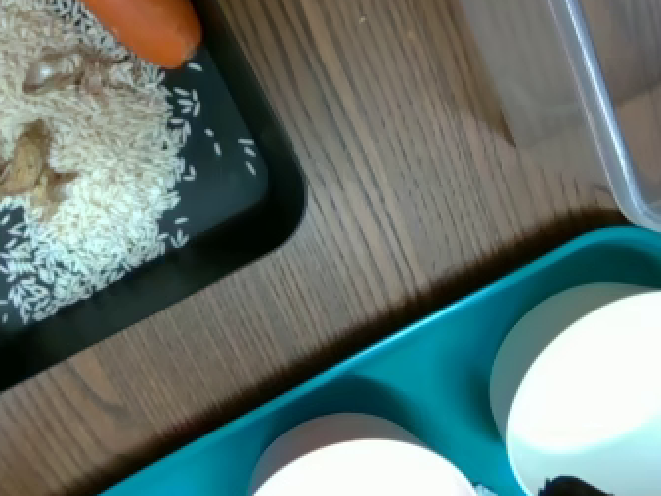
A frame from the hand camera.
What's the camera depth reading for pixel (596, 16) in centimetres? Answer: That's 30.3 centimetres.
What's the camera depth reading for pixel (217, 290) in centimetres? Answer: That's 30.3 centimetres.
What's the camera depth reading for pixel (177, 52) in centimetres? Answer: That's 24.6 centimetres.
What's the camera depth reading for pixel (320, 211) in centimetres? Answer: That's 30.2 centimetres.
